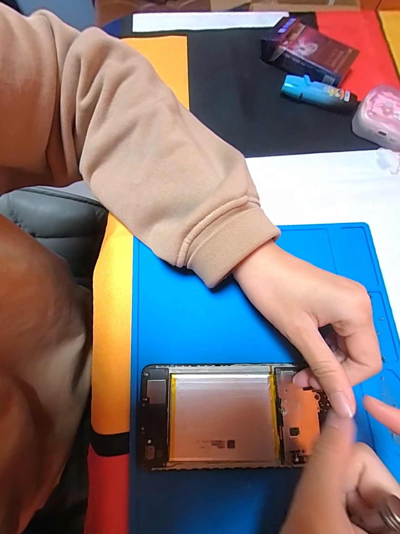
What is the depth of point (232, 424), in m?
0.178
